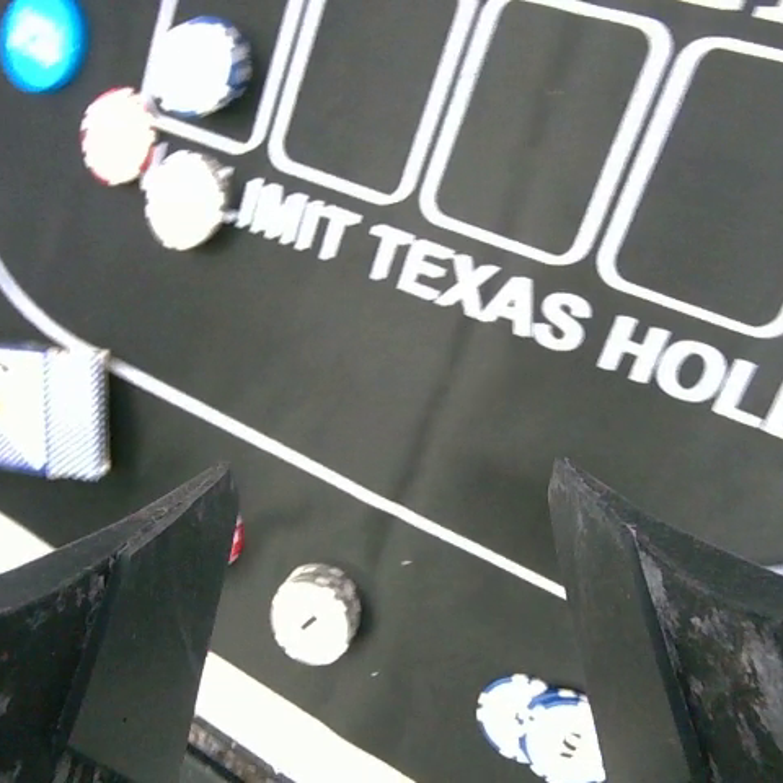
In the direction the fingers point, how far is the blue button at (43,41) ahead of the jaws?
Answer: approx. 26.7cm
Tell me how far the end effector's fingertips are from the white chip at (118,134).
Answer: approx. 26.4cm
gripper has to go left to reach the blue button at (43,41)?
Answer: yes
